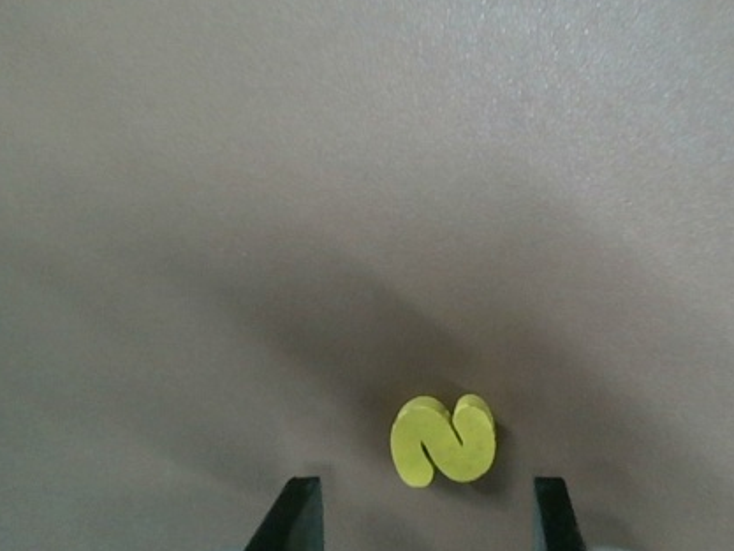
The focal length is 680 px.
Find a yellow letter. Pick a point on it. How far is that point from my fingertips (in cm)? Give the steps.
Where the fingertips would meet: pixel (425, 513), depth ≈ 16.4 cm
Yellow letter: pixel (425, 440), depth ≈ 16.0 cm
Ahead = object depth - fingertip depth = 16.0 - 16.4 = -0.4 cm
Right of the fingertips ≈ 0.0 cm
Down from the fingertips ≈ -1.9 cm
Total distance = √(ahead² + right² + down²) = √((-0.4)² + 0.0² + (-1.9)²) = 1.9 cm
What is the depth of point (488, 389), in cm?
16.6
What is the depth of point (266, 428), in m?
0.169
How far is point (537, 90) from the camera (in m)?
0.156
